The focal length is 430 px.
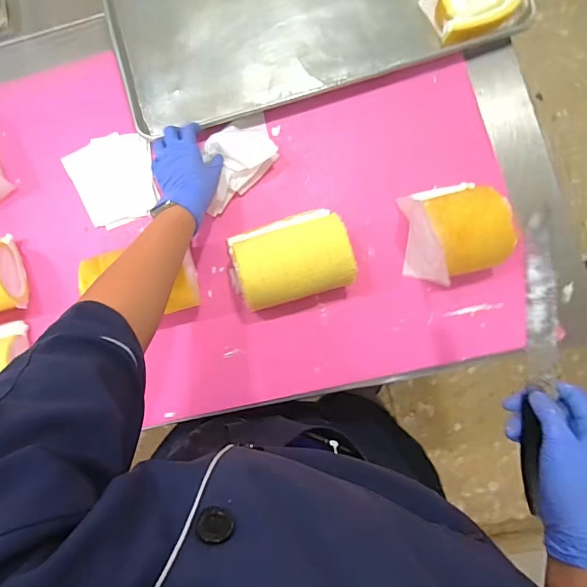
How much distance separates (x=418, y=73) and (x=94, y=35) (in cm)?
52.2

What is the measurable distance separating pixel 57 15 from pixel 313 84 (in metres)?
0.494

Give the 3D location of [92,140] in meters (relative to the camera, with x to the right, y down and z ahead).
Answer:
(-0.320, -0.244, 0.624)

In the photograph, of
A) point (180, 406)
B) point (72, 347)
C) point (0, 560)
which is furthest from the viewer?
point (180, 406)

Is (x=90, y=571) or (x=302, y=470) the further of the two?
(x=302, y=470)

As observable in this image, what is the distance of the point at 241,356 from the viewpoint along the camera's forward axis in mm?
632

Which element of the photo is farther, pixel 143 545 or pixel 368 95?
pixel 368 95

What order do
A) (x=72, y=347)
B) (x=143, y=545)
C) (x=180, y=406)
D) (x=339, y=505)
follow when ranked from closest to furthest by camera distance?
1. (x=143, y=545)
2. (x=339, y=505)
3. (x=72, y=347)
4. (x=180, y=406)

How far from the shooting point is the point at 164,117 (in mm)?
636

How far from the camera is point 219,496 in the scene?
244 mm

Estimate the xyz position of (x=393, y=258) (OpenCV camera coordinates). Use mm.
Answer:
(136, -54, 656)

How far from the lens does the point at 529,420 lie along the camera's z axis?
1.528 ft

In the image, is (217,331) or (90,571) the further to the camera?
(217,331)

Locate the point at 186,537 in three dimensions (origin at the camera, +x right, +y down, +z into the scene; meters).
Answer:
(-0.057, 0.125, 0.223)

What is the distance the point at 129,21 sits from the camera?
2.069ft

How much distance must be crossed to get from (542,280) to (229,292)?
1.235 ft

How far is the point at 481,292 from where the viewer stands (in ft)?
2.153

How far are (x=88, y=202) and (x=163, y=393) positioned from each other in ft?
1.030

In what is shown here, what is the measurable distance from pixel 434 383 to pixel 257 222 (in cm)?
92.3

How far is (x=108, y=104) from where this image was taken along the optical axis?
0.640 metres

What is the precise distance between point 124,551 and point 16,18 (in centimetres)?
84.6

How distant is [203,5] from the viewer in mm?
659

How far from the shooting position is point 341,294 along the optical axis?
0.653 meters
